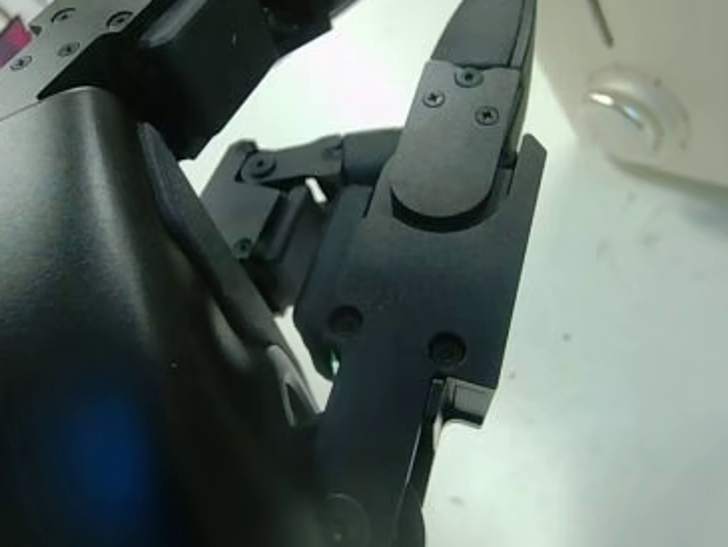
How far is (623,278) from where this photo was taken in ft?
0.60

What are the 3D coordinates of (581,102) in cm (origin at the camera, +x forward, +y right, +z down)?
(18.0, 6.5, -5.1)

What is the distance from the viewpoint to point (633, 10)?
5.55 inches

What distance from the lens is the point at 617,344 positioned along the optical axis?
0.17 meters

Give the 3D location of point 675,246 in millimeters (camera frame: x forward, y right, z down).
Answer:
(179, 91, -8)

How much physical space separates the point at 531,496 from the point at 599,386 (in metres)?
0.04

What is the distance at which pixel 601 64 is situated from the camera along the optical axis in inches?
6.44

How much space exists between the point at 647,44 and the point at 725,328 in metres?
0.07

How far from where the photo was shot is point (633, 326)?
171 mm

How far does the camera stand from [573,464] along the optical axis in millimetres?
157

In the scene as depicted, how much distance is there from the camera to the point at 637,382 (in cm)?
16.1

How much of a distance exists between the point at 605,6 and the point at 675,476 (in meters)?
0.11

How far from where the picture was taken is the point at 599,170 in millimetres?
216

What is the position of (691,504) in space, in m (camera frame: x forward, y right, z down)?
(0.137, 0.072, 0.051)

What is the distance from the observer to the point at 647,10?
13.8cm
